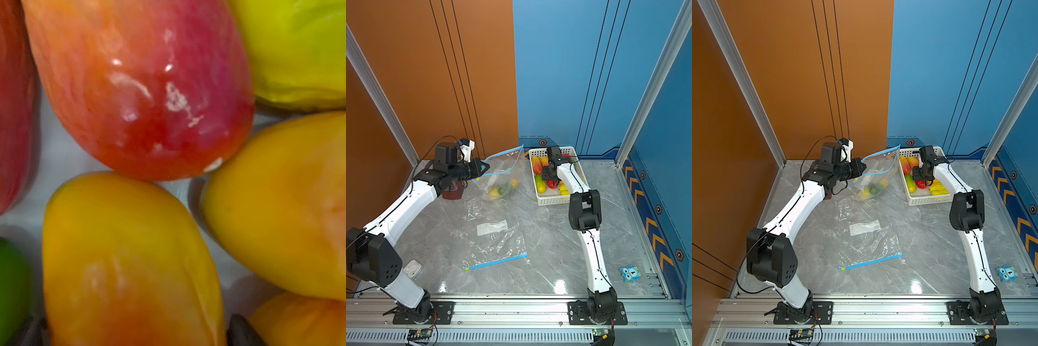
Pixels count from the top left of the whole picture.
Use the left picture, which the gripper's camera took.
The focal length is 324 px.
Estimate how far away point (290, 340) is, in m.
0.085
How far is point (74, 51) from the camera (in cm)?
8.4
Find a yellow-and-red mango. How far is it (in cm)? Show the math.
Position in the image: (128, 267)
Opposite edges: (47, 318), (222, 303)
Apparent span = √((222 - 47)² + (318 - 303)²) = 176 px
Real span ≈ 4.5 cm
Depth = focal length · real span / apparent span = 324 · 4.5 / 176 = 8.3 cm
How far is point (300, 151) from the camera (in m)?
0.083
